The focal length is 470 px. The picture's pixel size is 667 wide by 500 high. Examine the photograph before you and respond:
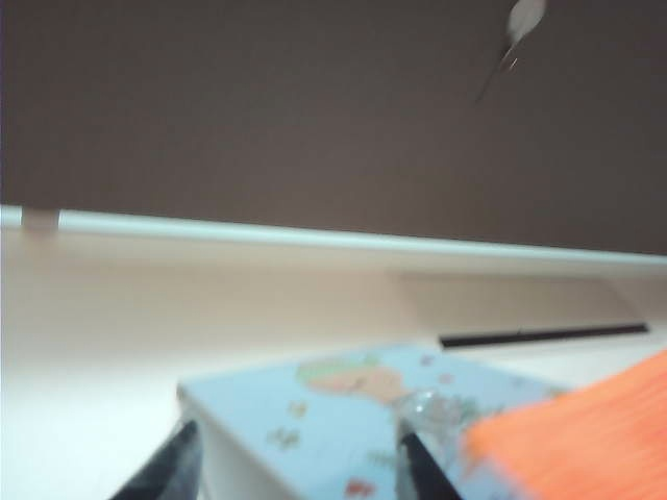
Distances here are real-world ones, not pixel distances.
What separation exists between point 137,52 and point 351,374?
24.2cm

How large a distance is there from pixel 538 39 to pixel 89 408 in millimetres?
416

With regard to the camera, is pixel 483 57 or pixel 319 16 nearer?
pixel 319 16

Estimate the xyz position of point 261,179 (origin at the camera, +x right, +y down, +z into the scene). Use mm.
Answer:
(-66, -58, 384)

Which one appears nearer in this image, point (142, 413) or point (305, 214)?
point (142, 413)

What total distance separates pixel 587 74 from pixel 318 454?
0.407m

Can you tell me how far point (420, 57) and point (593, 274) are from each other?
484 mm

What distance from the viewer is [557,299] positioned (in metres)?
0.587

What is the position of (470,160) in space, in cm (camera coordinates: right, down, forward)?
(12.4, -8.7, 45.7)

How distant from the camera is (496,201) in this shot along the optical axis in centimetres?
51.9

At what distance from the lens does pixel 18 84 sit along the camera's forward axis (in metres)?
0.273

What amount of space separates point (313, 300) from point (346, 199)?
0.098m

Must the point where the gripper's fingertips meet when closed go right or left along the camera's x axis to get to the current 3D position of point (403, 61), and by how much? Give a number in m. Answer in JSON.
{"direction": "right", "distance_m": 0.055}

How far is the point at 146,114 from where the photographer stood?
0.312 m

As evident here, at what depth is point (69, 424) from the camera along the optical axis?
0.867 ft

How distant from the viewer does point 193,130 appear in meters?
0.333

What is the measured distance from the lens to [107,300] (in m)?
0.336

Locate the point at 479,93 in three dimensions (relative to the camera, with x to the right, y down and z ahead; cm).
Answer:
(11.6, -13.4, 40.2)

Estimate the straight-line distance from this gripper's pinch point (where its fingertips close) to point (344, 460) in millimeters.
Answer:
120

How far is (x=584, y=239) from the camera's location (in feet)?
2.133

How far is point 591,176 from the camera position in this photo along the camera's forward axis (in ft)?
1.799

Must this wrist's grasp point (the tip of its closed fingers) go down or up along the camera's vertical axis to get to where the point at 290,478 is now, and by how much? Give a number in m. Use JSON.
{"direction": "down", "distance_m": 0.052}

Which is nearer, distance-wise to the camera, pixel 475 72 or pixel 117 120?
pixel 117 120

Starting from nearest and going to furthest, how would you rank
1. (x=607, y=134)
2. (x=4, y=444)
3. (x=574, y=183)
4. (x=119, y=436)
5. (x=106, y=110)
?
1. (x=4, y=444)
2. (x=119, y=436)
3. (x=106, y=110)
4. (x=607, y=134)
5. (x=574, y=183)

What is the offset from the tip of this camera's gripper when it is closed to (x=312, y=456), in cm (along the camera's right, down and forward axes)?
(-0.4, 5.1, 11.1)

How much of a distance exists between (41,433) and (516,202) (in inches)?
18.85

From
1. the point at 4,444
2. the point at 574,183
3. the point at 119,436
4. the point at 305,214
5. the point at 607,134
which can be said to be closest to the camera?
the point at 4,444
